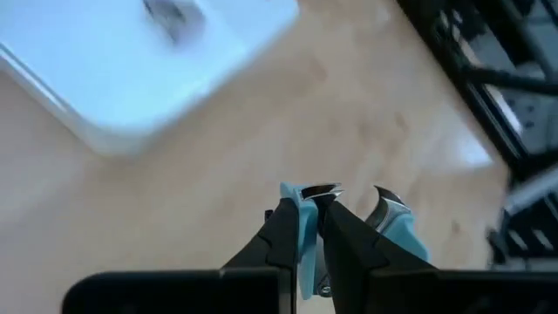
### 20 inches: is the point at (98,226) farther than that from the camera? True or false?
false

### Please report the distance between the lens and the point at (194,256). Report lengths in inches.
about 8.5 inches

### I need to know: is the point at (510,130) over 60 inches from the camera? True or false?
false

